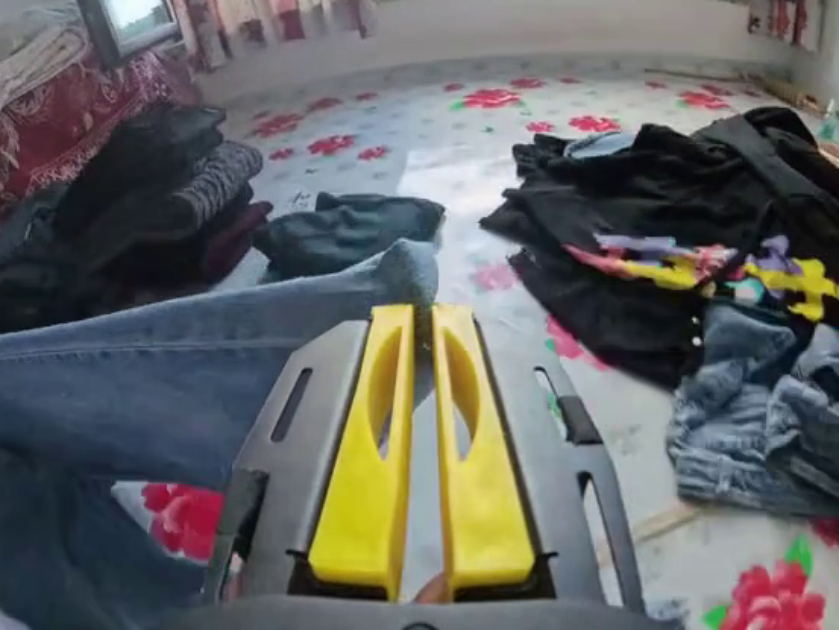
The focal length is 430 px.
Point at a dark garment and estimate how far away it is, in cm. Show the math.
Pixel: (339, 234)
Edge pixels: (265, 254), (424, 199)
Size in pixels = sqrt((424 - 265)^2 + (254 - 199)^2) = 168 px
Actual size ≈ 31.3 cm
Depth = focal length * actual size / size in pixels = 430 * 31.3 / 168 = 80.1 cm
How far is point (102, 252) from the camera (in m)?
0.715
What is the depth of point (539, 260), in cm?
70.1
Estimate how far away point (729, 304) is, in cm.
46.6
